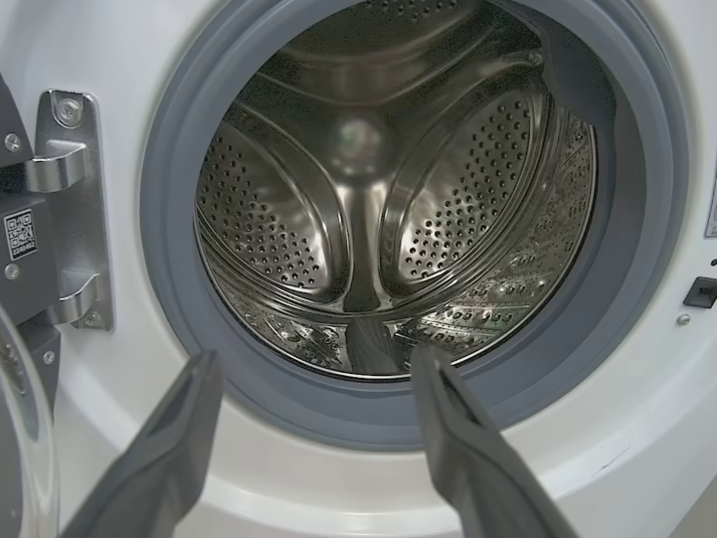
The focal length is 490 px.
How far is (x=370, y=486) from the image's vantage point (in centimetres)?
37.3

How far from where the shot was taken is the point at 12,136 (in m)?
0.182

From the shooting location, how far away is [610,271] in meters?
0.322

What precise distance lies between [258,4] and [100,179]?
0.375 ft

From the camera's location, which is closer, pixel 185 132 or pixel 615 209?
pixel 185 132

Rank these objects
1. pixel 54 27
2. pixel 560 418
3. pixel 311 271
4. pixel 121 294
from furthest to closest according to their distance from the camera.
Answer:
pixel 311 271, pixel 560 418, pixel 121 294, pixel 54 27

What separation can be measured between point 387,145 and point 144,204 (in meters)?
0.343

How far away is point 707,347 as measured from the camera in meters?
0.340

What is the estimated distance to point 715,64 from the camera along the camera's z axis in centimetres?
25.2

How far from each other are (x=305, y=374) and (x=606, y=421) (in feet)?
0.741

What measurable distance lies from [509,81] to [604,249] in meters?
0.270

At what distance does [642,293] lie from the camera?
0.313 metres

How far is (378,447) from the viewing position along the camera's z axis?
354 mm

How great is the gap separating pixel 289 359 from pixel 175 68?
0.237 meters

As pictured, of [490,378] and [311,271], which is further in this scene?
[311,271]

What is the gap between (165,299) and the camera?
275mm

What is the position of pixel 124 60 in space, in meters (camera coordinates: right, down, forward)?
(-0.108, -0.097, 0.218)

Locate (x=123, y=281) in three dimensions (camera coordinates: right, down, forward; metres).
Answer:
(-0.134, 0.007, 0.269)

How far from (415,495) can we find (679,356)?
217 mm

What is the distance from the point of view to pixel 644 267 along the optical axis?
304 millimetres

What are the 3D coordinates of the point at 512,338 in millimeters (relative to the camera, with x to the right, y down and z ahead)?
(117, 54, 379)

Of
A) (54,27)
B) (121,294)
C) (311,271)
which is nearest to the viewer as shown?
(54,27)

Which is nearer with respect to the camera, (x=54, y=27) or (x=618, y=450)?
(x=54, y=27)
